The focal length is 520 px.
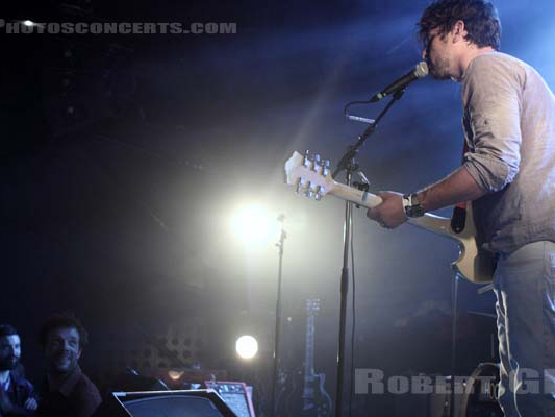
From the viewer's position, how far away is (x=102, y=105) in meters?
5.50

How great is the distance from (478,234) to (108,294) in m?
5.44

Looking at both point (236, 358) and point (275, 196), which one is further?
point (275, 196)

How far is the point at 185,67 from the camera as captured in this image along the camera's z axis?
6158 mm

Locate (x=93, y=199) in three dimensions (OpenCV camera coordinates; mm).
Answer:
(-2296, -110, 6543)

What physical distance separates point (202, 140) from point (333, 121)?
1817 millimetres

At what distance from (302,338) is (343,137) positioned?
3155 millimetres

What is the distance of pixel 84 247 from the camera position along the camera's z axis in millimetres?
6485

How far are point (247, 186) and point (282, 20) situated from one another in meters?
2.73

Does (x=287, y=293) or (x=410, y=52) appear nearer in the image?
(x=410, y=52)

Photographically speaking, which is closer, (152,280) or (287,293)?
(152,280)

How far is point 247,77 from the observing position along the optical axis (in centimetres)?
646

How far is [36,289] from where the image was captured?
20.3 feet

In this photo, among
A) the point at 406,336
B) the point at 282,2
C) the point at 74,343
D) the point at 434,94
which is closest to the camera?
the point at 74,343

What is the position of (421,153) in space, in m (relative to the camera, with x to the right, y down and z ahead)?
(2.09, -0.80, 7.63)

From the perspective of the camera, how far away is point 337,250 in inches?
338

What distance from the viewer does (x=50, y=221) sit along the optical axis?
6.29 m

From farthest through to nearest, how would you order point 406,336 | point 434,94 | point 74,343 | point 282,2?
point 406,336 > point 434,94 > point 282,2 > point 74,343

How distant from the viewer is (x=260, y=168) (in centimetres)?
774

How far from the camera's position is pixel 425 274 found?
28.5 ft

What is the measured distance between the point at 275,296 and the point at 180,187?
245cm

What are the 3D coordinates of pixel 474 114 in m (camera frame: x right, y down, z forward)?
(0.70, -0.34, 1.87)

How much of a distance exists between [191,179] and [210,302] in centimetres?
174
